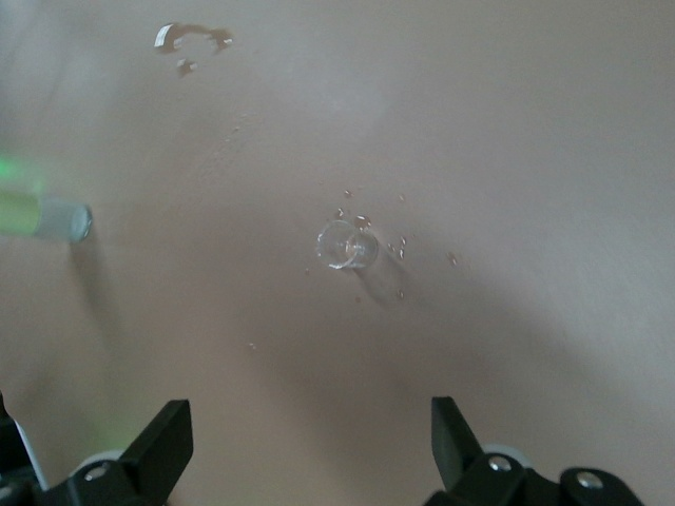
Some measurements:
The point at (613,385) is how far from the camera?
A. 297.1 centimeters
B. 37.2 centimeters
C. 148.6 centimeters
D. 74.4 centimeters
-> B.
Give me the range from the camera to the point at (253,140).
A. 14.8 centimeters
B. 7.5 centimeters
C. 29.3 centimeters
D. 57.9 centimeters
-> D.
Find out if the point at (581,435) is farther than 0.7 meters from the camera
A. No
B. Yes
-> A.
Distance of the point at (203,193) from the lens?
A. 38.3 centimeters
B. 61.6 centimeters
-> B.
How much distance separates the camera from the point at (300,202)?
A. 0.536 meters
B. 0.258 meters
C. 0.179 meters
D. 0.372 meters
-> A.
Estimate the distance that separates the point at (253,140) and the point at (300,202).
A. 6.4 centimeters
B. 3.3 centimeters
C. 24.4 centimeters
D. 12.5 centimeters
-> D.
